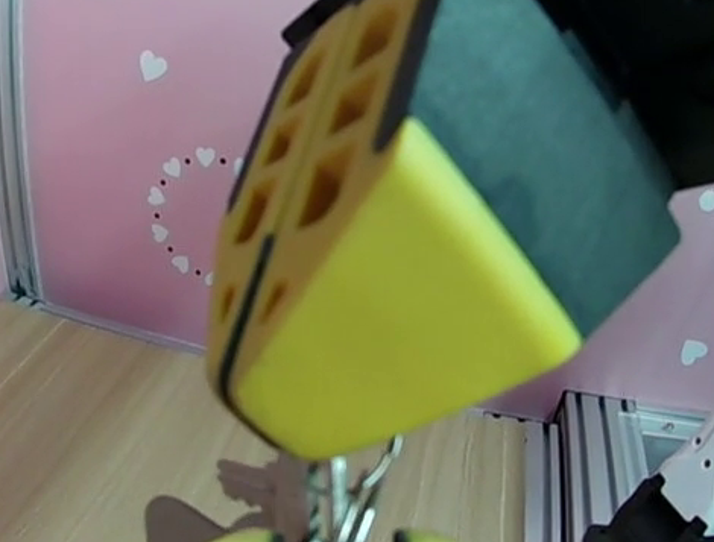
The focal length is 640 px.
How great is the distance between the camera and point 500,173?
0.068 meters

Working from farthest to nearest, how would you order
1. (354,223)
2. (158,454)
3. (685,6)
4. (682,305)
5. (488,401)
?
(488,401)
(682,305)
(158,454)
(685,6)
(354,223)

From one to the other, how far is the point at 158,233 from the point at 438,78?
721 mm

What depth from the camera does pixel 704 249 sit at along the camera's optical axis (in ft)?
2.015

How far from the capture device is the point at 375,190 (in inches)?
2.43

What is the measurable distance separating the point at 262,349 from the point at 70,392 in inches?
24.68

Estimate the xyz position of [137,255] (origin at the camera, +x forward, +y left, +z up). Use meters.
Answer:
(0.764, 0.273, 0.017)

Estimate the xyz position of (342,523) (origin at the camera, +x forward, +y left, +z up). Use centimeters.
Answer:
(8.7, 0.2, -3.6)

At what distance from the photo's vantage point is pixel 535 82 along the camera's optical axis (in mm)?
74

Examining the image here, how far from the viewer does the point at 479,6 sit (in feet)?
0.230

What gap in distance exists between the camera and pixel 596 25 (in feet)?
0.303

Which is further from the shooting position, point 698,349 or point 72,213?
point 72,213

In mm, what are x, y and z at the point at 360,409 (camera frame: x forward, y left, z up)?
(73, -1, -16)

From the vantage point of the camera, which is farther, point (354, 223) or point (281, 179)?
point (281, 179)

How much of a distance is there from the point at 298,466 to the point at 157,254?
711 mm

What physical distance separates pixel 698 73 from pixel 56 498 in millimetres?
559

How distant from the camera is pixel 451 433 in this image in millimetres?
629

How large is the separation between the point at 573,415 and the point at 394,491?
9.50 inches

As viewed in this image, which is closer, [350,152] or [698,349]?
[350,152]

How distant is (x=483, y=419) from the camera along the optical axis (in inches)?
25.73

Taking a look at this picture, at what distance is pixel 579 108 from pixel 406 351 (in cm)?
3.9

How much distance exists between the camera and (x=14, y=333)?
2.244ft

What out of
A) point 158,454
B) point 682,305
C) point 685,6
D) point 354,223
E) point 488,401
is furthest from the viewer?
point 488,401
